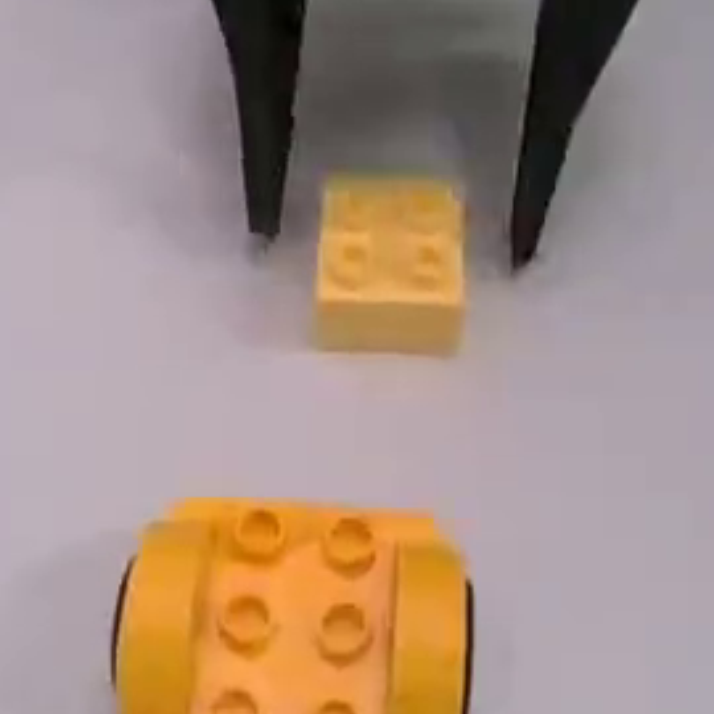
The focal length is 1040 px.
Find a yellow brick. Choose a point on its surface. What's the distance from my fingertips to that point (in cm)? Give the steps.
Where the fingertips would meet: at (334, 712), depth ~ 9.5 cm
Yellow brick: at (387, 263), depth ~ 22.7 cm
Forward = object depth - fingertip depth = 22.7 - 9.5 = 13.2 cm
Right of the fingertips ~ 1.2 cm
Down from the fingertips ~ -5.1 cm
Distance = sqrt(forward**2 + right**2 + down**2) = sqrt(13.2**2 + 1.2**2 + (-5.1)**2) = 14.2 cm
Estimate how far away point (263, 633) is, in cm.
16.7
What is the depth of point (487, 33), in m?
0.300
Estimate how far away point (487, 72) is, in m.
0.290
